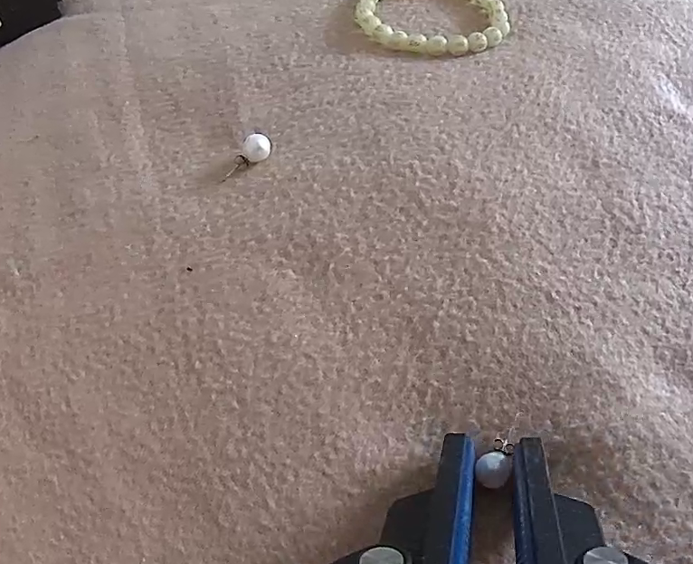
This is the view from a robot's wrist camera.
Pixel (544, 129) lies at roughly 0.169 m from the camera.
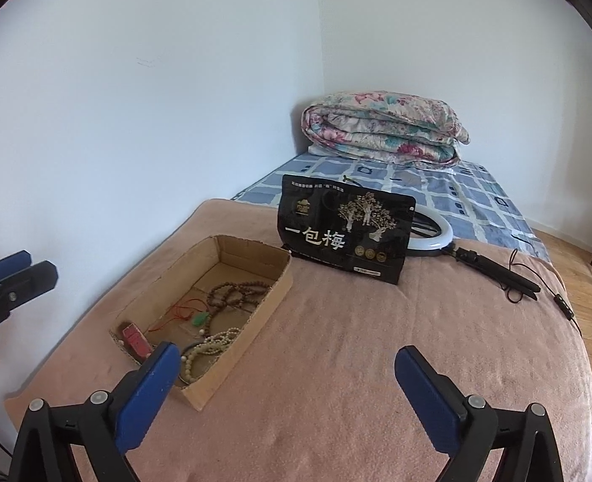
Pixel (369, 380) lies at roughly 0.274 m from the camera.
